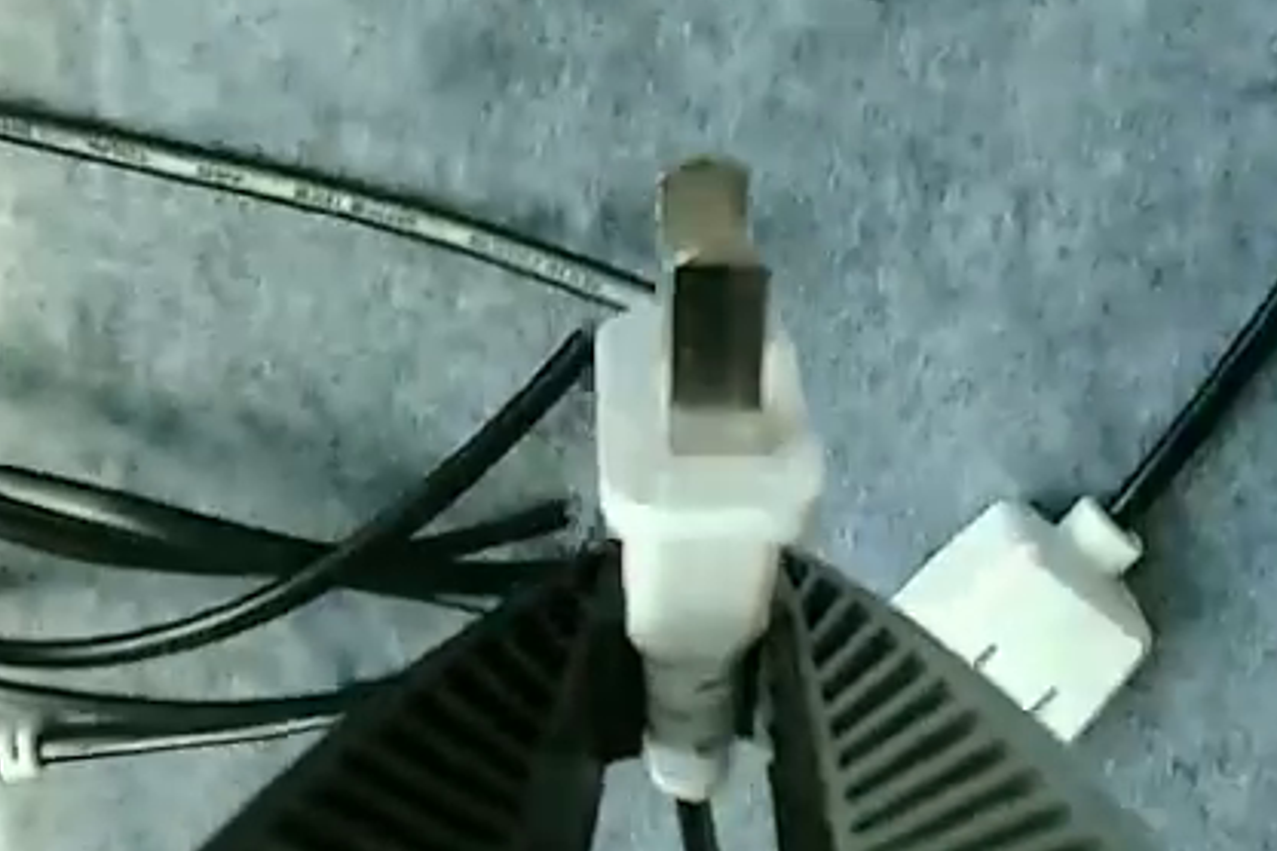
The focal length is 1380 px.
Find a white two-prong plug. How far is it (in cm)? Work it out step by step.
Location: (705, 466)
Endpoints: (598, 486), (818, 476)
Size in pixels = √((818 - 598)² + (486 - 476)²) = 220 px
True size ≈ 1.6 cm
Depth = focal length × true size / size in pixels = 1380 × 1.6 / 220 = 10.0 cm
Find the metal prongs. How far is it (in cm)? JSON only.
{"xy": [715, 286], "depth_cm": 9.0}
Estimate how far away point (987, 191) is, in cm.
19.2
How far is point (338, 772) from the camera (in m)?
0.10
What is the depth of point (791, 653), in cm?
10.9
